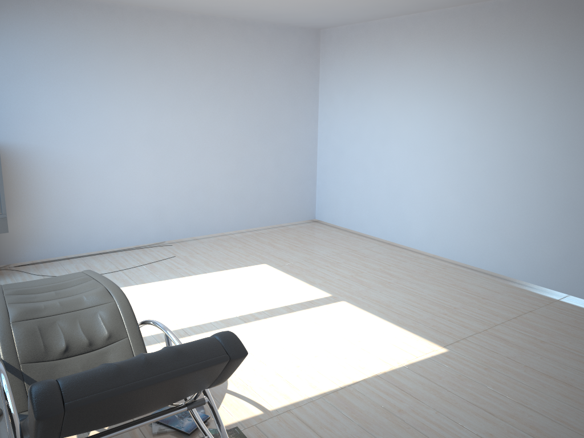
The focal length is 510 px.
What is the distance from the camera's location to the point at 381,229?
7007 mm

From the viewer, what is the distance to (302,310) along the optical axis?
15.2ft

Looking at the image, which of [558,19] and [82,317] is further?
[558,19]

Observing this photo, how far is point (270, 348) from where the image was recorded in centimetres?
389

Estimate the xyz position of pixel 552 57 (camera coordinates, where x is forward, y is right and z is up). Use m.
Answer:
(4.87, 2.51, 1.55)

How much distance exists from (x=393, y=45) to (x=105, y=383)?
19.2 ft

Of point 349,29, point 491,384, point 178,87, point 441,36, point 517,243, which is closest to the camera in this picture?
point 491,384

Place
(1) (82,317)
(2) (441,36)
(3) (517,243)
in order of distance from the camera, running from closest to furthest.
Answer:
1. (1) (82,317)
2. (3) (517,243)
3. (2) (441,36)

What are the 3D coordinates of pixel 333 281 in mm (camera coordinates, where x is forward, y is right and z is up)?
(5402, 448, -667)

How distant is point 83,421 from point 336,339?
262cm

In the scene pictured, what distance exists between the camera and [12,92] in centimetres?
536

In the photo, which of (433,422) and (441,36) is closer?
(433,422)

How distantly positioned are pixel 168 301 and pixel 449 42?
4198 mm

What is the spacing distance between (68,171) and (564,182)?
532 centimetres

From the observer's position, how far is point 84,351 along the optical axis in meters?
2.76

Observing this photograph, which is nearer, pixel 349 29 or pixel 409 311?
pixel 409 311

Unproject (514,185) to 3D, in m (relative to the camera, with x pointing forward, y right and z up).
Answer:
(5.34, 2.35, 0.35)

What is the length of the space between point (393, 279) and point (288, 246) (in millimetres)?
1705

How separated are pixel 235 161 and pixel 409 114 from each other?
245 centimetres

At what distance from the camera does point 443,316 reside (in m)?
4.54

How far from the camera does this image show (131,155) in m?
6.23

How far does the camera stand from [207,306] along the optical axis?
4.68 m

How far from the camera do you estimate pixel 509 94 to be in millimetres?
5276
